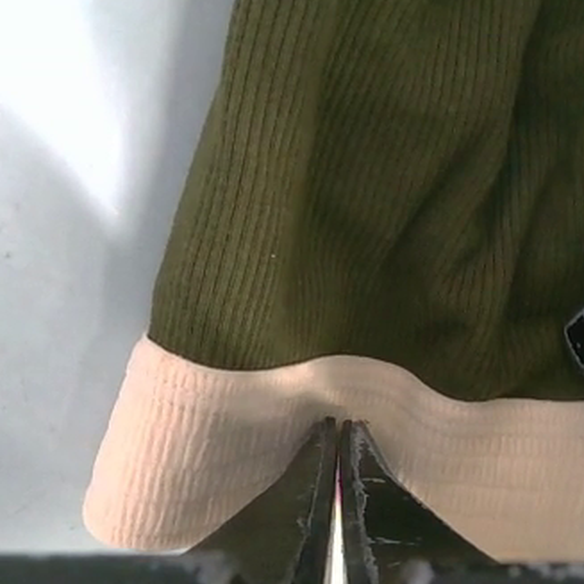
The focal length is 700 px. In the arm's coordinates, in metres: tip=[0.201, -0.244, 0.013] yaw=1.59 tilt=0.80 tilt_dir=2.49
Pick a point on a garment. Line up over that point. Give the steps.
Garment: pixel (468, 115)
Where the gripper would land: (312, 423)
Error right in the picture ≈ 0.019 m
Error up in the picture ≈ 0.065 m
Picture right, in the arm's axes = (cos(yaw), sin(yaw)) = (cos(1.59), sin(1.59)) = (-0.019, 1.000)
Picture up, in the arm's axes = (-sin(yaw), cos(yaw)) = (-1.000, -0.019)
Move = error right × picture right + error up × picture up = 0.019 × (-0.019, 1.000) + 0.065 × (-1.000, -0.019) = (-0.065, 0.018) m
Target = tip + move = (0.201, -0.244) + (-0.065, 0.018) = (0.136, -0.226) m
Length of the move = √((-0.065)² + 0.018²) = 0.067 m
Lined up to begin with (within 0.02 m)? 0.067 ≥ 0.02, so no
